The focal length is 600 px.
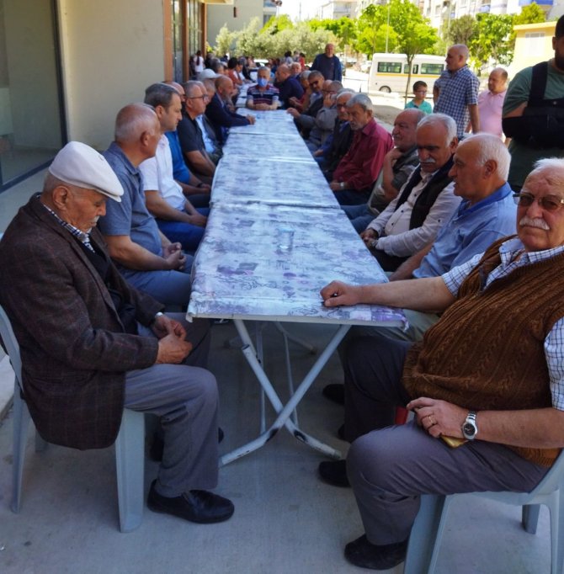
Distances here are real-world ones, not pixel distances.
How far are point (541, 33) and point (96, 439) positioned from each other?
31.6 m

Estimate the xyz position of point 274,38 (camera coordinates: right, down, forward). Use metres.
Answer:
(-0.45, -15.72, 37.75)

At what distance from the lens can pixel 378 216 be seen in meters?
3.99

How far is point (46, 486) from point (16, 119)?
5.41m

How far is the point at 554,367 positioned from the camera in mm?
1587

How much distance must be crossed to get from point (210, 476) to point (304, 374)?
121 cm

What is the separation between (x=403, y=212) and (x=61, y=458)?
7.54 feet

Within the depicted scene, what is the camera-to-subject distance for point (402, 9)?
3800 centimetres

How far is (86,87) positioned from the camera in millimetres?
7422

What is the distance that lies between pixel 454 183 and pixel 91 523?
2082mm

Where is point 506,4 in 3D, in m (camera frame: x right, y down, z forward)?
(22.17, -27.91, 59.03)

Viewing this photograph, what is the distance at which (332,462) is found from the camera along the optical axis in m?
2.49

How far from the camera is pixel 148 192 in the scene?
143 inches

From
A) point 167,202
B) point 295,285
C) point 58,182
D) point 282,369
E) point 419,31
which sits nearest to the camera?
point 58,182

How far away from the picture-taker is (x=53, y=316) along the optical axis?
1754 mm

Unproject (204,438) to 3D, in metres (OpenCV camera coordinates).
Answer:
(-0.27, 0.53, 2.08)

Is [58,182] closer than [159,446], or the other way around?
[58,182]

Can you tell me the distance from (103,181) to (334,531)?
147cm

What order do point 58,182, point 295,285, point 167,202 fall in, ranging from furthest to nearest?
point 167,202, point 295,285, point 58,182

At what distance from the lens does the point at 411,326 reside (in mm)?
2623

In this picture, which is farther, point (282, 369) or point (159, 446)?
point (282, 369)

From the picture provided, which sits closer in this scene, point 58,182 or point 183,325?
point 58,182

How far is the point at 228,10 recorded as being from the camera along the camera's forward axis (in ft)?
144
